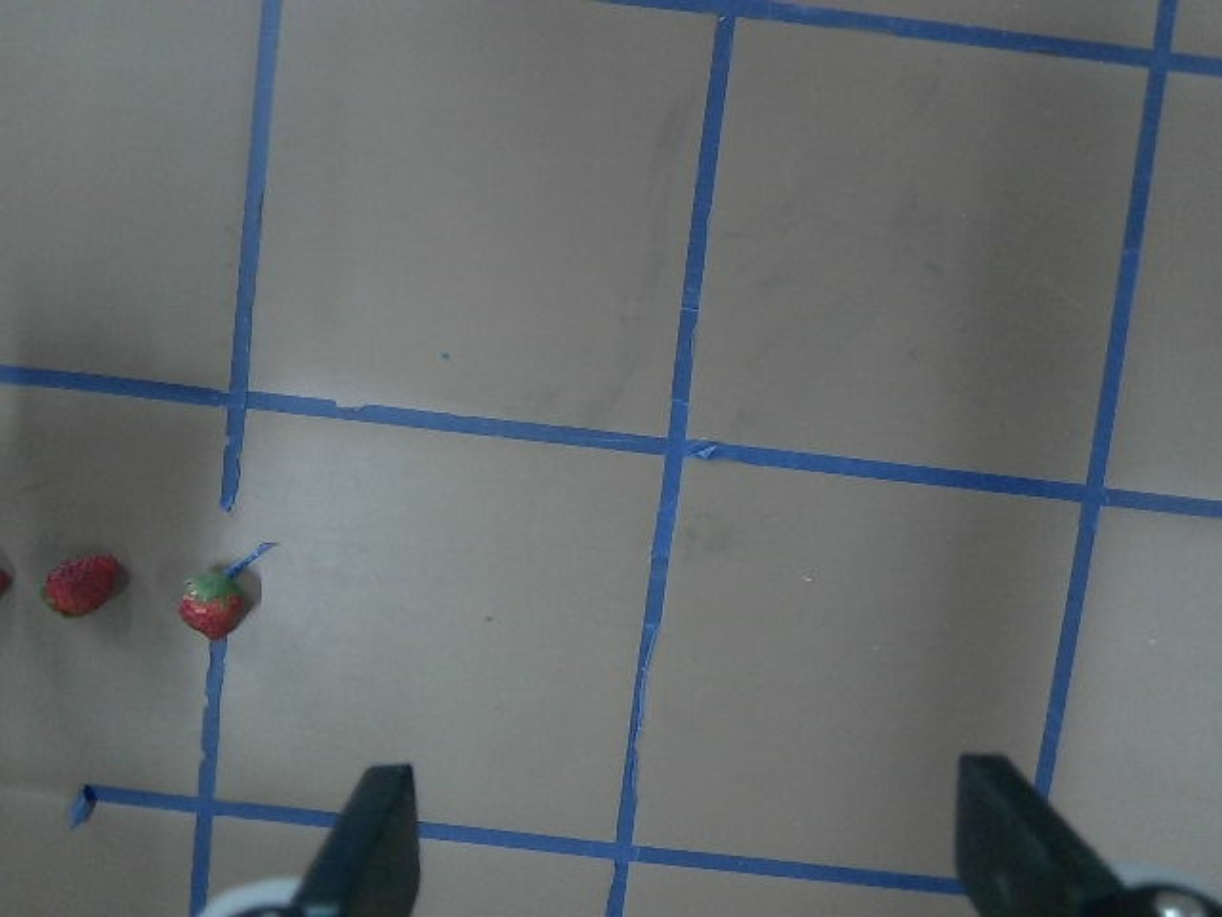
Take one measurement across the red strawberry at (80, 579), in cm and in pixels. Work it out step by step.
True span: about 3.0 cm
Opposite edges: (76, 558), (87, 612)
Apparent span = sqrt((87 - 76)^2 + (612 - 558)^2) = 55 px
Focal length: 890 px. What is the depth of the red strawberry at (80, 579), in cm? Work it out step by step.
Depth = focal length * true span / apparent span = 890 * 3.0 / 55 = 48.5 cm
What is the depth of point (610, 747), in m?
0.509
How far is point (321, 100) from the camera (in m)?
0.479
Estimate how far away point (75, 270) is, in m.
0.486
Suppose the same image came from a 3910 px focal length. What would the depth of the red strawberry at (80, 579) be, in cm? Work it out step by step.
Depth = focal length * true span / apparent span = 3910 * 3.0 / 55 = 213.3 cm
